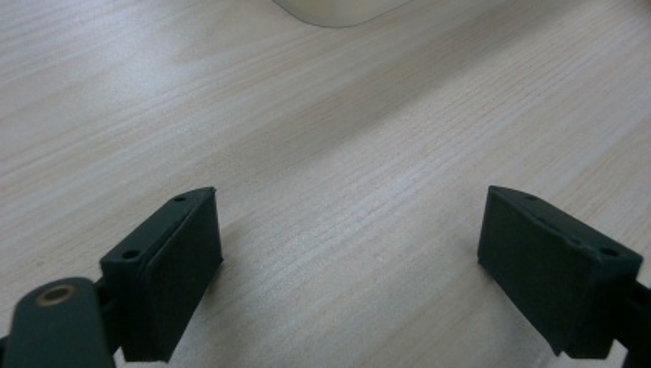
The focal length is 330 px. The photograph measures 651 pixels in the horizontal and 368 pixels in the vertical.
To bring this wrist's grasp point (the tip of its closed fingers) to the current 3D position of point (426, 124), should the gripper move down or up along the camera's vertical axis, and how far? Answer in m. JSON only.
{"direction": "up", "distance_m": 0.031}

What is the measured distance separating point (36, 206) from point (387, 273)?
118 mm

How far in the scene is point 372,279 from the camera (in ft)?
0.331

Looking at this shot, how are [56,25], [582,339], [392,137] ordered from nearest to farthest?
1. [582,339]
2. [392,137]
3. [56,25]

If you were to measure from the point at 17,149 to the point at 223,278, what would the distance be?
0.309ft

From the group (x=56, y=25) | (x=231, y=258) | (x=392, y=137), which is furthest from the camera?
(x=56, y=25)

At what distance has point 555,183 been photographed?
0.118 meters

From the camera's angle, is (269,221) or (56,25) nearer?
(269,221)

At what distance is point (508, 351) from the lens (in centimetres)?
9.2

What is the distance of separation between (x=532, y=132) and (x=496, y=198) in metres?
0.065

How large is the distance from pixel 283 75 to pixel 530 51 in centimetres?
11.3

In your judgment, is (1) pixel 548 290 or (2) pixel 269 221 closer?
(1) pixel 548 290

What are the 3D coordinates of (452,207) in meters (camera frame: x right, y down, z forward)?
(0.043, 0.008, 0.113)

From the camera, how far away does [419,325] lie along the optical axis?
95 mm

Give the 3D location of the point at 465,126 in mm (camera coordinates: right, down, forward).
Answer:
(55, -23, 129)

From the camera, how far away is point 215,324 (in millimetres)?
94

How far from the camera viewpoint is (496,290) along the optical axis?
10.0cm

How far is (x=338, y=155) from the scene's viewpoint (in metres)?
0.122

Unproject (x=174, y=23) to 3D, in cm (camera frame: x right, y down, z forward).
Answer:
(-7.1, -7.6, 15.6)

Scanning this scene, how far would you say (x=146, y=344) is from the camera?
6.2cm

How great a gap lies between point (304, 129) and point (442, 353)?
0.087 meters

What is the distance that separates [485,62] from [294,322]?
5.27 inches

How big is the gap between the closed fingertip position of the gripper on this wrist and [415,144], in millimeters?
35

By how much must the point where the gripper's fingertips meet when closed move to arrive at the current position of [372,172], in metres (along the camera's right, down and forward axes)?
(0.007, -0.012, 0.005)

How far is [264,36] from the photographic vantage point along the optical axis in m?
0.153

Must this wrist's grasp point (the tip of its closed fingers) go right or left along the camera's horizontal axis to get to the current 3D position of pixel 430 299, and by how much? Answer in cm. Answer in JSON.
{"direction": "right", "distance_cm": 2.1}

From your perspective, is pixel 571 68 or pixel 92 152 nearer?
pixel 92 152
